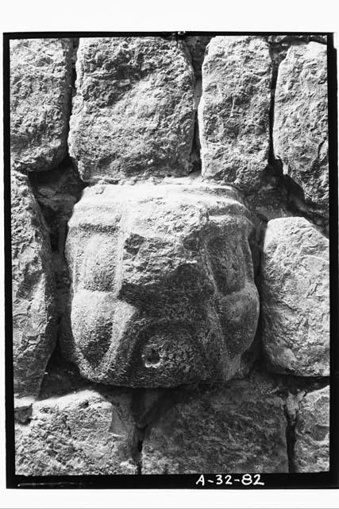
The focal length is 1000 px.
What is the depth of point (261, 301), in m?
1.680
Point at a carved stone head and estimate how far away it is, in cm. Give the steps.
Pixel: (159, 284)
Opposite edges: (148, 386), (171, 185)
Apparent span = √((171 − 148)² + (386 − 185)²) = 202 px
Actual span ≈ 32.0 cm
Depth = focal length × actual span / apparent span = 1000 × 32.0 / 202 = 158.4 cm
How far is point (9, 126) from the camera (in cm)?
165.0
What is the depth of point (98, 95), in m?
1.656
